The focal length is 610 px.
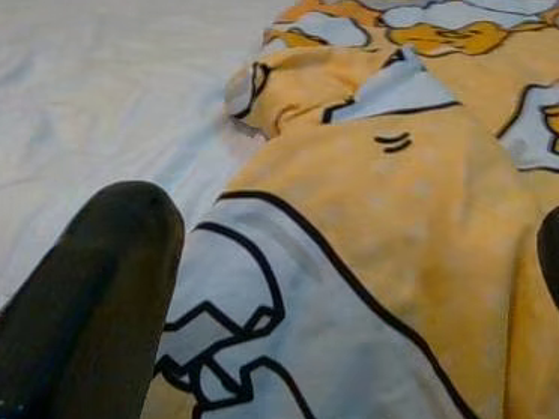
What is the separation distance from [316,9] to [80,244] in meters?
0.713

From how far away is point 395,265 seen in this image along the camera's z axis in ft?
1.081

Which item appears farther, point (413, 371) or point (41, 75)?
point (41, 75)

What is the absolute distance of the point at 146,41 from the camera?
0.758 m

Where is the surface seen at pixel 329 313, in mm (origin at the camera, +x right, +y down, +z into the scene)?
(28, 57, 338)

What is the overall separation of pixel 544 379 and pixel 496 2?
585 millimetres

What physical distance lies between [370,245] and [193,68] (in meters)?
0.392

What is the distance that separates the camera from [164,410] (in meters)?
0.357

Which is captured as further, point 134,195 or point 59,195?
point 59,195

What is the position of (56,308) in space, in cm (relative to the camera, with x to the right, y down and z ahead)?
(-2.3, 1.0, 6.7)

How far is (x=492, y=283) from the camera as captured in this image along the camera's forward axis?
30.3cm

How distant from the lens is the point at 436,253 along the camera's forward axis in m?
0.321

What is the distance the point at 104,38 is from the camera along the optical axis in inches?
30.87

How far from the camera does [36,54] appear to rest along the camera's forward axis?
74.8 centimetres

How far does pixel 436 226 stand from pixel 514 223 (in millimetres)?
40

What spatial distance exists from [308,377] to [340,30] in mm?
437

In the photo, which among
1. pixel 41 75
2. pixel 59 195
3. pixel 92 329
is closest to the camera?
pixel 92 329

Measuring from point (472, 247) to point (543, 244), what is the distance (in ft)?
0.720

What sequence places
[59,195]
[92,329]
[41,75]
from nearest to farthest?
1. [92,329]
2. [59,195]
3. [41,75]

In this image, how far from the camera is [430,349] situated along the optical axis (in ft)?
1.037

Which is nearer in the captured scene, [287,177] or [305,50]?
[287,177]

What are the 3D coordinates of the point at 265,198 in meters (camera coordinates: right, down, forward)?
(-0.008, -0.006, 0.374)

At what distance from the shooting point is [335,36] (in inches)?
25.34
